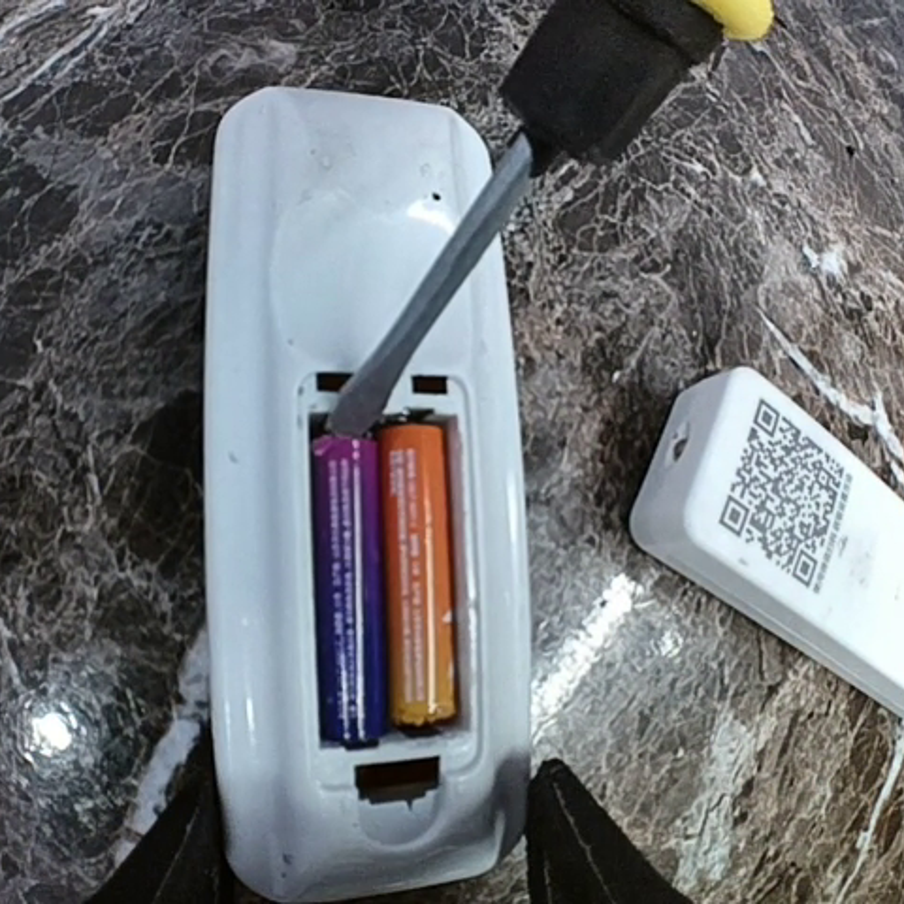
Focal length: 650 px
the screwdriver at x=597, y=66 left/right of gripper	Right
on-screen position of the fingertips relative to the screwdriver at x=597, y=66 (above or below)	Below
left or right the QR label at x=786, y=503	Right
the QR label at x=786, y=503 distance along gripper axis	0.023 metres
